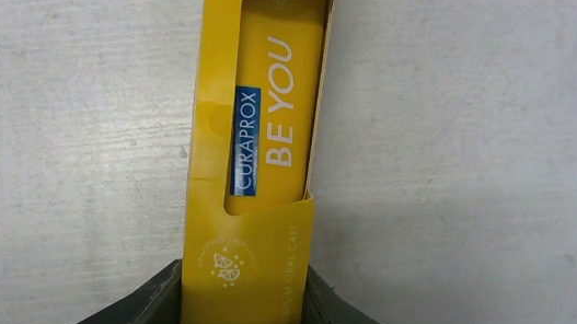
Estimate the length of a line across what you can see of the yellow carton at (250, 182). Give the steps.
Physical size ~ 3.5 cm
Edges: (188, 176), (307, 188)
Size in the image = sqrt((307 - 188)**2 + (188 - 176)**2) = 120 px
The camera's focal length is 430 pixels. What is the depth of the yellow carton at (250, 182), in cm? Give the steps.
Distance from the camera = focal length * physical size / size in the image = 430 * 3.5 / 120 = 12.5 cm
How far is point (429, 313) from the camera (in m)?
0.173
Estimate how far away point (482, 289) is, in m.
0.172
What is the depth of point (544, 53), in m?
0.164
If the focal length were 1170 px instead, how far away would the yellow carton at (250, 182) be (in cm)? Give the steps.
Distance from the camera = focal length * physical size / size in the image = 1170 * 3.5 / 120 = 34.1 cm
